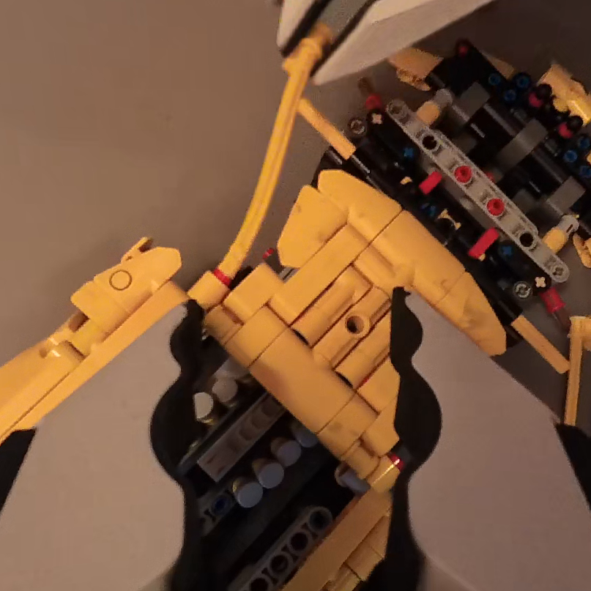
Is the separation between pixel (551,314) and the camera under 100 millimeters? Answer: Nope
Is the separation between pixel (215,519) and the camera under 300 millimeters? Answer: Yep
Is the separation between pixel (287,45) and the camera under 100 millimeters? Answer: Nope
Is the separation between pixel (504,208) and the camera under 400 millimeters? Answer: Yep
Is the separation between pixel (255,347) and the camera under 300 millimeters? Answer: Yep
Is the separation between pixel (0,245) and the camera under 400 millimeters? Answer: Yep
